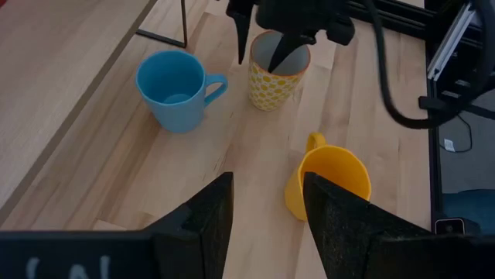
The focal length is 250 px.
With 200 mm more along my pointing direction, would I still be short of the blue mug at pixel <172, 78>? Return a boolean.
True
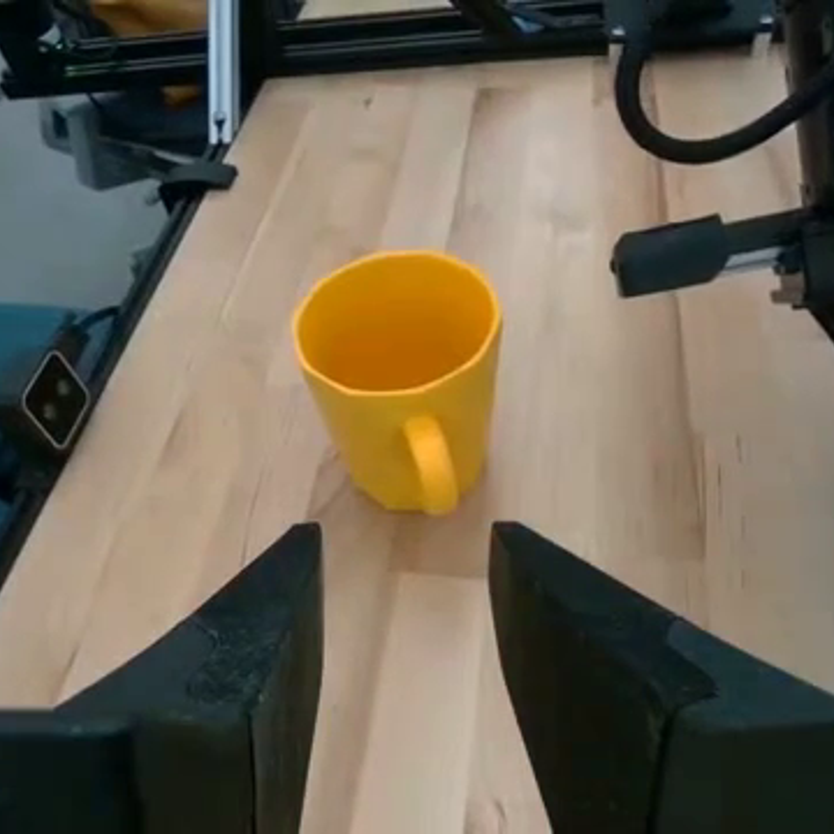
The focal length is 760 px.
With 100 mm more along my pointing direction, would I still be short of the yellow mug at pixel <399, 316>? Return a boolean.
True
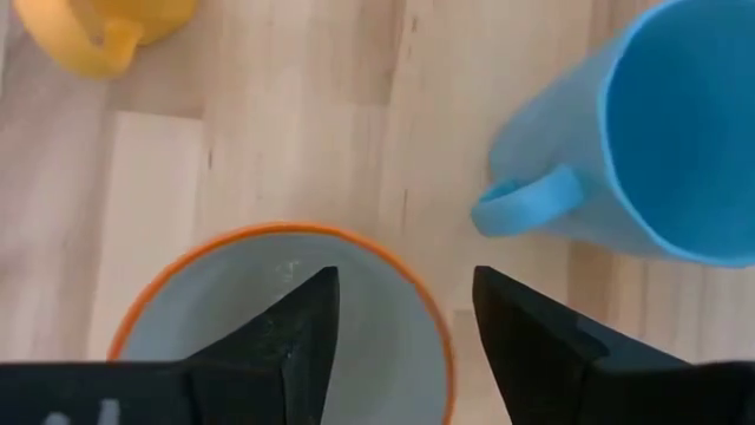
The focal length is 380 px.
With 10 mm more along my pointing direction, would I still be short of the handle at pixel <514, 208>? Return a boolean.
True
